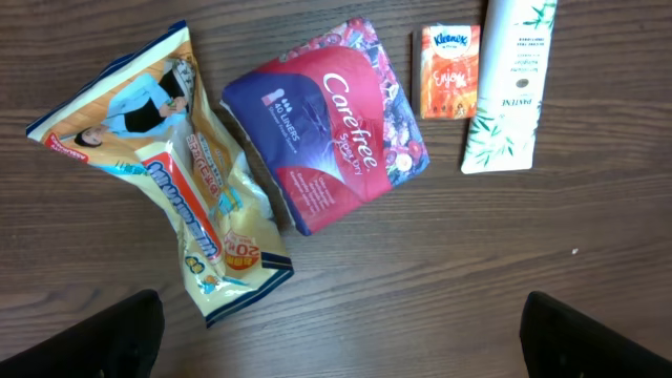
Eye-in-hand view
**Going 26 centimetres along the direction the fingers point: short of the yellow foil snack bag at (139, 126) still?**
no

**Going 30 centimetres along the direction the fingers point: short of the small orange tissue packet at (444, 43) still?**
no

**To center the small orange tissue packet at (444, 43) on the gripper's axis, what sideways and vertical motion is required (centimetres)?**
right: 8.9 centimetres and up: 5.8 centimetres

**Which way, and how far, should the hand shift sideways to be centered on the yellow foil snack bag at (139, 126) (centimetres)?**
left: 12.8 centimetres

